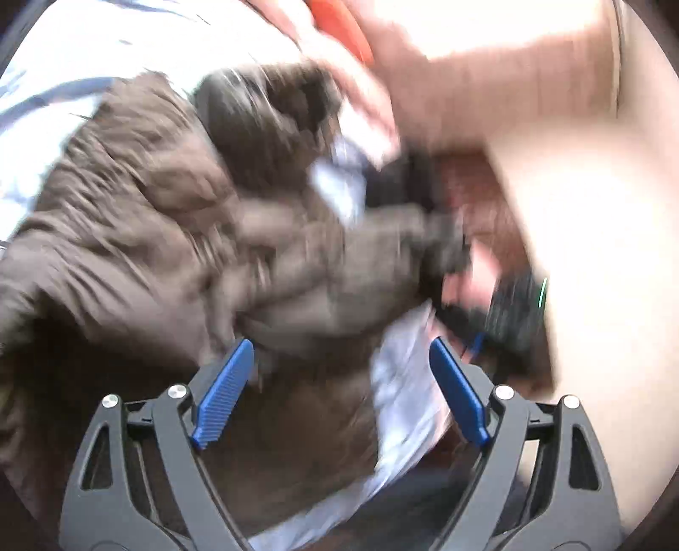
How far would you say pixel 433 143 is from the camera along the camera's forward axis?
5.618ft

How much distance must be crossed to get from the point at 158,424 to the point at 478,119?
2118 millimetres

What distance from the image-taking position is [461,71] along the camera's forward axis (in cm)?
111.5

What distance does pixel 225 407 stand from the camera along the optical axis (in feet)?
0.26

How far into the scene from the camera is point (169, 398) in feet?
0.21

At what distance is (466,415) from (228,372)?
0.291ft

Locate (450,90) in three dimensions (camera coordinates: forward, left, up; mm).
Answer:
(1269, -724, 1182)

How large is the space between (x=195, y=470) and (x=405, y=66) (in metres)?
1.72

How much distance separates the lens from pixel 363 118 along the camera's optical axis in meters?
1.07

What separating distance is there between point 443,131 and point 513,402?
2006mm

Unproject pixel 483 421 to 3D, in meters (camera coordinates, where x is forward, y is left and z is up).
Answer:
(0.062, -0.045, -0.046)

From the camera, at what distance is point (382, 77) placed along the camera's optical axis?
121.2cm

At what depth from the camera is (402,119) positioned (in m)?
1.52

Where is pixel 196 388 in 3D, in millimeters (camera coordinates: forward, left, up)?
(75, 50, -41)

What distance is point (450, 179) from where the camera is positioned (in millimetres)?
1717

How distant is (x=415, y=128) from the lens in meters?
1.59

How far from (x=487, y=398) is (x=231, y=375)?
95 millimetres
